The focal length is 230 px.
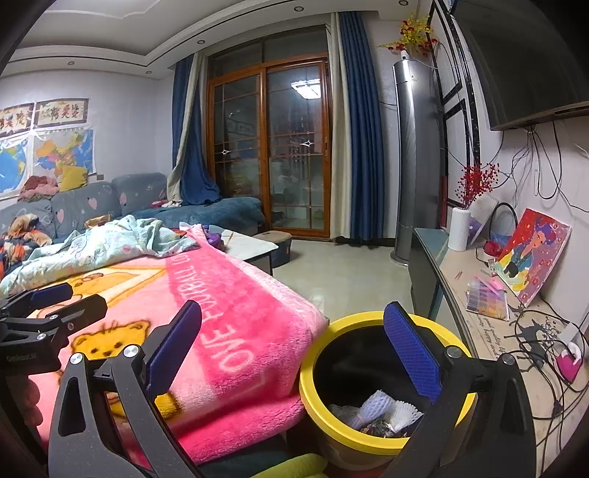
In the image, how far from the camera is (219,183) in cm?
296.0

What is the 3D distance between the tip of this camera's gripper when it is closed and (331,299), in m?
1.327

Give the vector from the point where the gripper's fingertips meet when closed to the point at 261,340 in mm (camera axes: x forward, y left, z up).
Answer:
(147, 42, -94)

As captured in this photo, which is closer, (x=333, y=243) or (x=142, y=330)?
(x=142, y=330)

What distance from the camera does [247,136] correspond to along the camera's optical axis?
8.606ft

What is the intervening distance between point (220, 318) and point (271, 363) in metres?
0.120

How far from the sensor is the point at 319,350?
32.6cm

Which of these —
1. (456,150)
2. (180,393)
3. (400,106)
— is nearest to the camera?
(180,393)

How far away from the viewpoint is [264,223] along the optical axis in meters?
2.803

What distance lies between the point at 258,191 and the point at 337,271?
1.561 meters

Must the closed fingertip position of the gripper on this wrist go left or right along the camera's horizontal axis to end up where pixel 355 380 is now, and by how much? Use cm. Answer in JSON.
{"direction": "right", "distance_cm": 12.9}

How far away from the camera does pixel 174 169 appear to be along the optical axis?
2.393 metres

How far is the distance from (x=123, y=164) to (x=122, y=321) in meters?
3.344

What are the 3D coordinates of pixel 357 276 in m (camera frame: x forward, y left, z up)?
(1.676, -0.502, -0.271)

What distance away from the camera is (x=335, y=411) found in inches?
14.12

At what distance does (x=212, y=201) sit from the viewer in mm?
2444

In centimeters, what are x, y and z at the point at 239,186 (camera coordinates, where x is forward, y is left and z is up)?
(288.3, 69.6, 73.2)

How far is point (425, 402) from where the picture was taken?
0.295 metres

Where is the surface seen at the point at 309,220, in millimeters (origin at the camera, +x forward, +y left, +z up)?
(2722, -201, 259)

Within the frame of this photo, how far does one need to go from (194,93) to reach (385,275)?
3130 millimetres

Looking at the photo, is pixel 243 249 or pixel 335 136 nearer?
pixel 243 249

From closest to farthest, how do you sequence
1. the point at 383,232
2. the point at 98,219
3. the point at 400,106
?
the point at 98,219 < the point at 400,106 < the point at 383,232

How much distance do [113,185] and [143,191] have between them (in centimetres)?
47.1

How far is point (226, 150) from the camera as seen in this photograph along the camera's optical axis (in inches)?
109.86

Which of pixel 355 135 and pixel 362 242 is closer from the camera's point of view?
pixel 355 135

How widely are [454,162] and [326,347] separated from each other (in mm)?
1822

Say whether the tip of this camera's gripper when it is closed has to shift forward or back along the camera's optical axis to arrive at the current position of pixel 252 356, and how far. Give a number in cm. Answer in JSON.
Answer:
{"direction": "forward", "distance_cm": 12.0}
